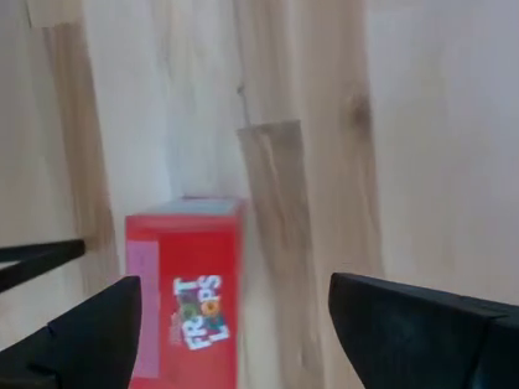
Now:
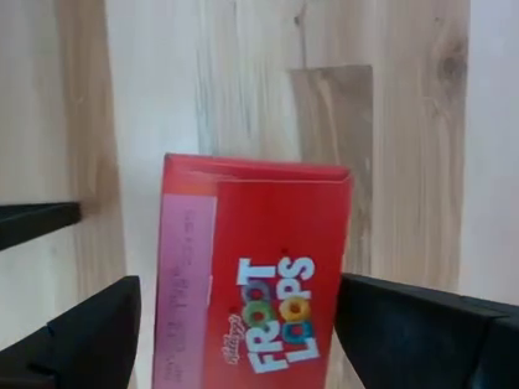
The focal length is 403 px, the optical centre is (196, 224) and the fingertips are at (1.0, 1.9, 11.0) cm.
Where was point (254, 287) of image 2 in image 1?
[184, 295]
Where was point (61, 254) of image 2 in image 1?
[71, 282]
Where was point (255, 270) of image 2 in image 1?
[184, 285]
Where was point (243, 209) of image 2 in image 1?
[174, 248]
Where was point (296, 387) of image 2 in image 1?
[217, 357]
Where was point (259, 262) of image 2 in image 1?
[186, 279]
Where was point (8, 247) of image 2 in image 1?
[27, 279]
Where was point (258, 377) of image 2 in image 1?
[192, 352]
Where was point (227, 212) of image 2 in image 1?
[165, 251]
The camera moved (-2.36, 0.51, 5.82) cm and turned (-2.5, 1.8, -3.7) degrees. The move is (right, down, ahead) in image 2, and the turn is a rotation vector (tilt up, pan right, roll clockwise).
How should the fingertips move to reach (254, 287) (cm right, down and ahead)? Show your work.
Same point in image 1: (184, 295)
Lens distortion: small
Without the rotation = (184, 295) rotated by (2.5, -1.8, 3.7) degrees = (167, 276)
Disparity in x = 167 - 254 = -87 px
Pixels from centre = 167 - 196 = -29 px
Depth = (focal length * move right - pixels from centre * move ahead) / disparity = (403 * (-2.36) - (-29) * 5.82) / (-87) = (-951.08 - (-168.78)) / (-87) = -782.3 / (-87) = 9.0 cm
Right of the camera = (x - centre x) * depth / focal length = (254 - 196) * 9.0 / 403 = 1.3 cm
Down from the camera = (y - centre y) * depth / focal length = (287 - 224) * 9.0 / 403 = 1.4 cm
From the fingertips = (right, down, depth) - fingertips = (1.3, 1.4, 9.0) - (1.0, 1.9, 11.0) = (0.3, -0.5, -2.0) cm
Between the fingers? maybe
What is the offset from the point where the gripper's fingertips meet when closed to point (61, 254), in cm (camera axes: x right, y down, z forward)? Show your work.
Same point in image 1: (71, 282)
Lens distortion: small
Without the rotation = (71, 282) rotated by (2.5, -1.8, 3.7) degrees = (55, 256)
Disparity in x = 55 - 61 = -6 px, too small to triangulate
Estimated depth ~ 22.7 cm
Right of the camera = (x - centre x) * depth / focal length = (61 - 196) * 22.7 / 403 = -7.6 cm
Down from the camera = (y - centre y) * depth / focal length = (254 - 224) * 22.7 / 403 = 1.7 cm
From the fingertips = (right, down, depth) - fingertips = (-7.6, 1.7, 22.7) - (1.0, 1.9, 11.0) = (-8.6, -0.2, 11.7) cm
Between the fingers? no
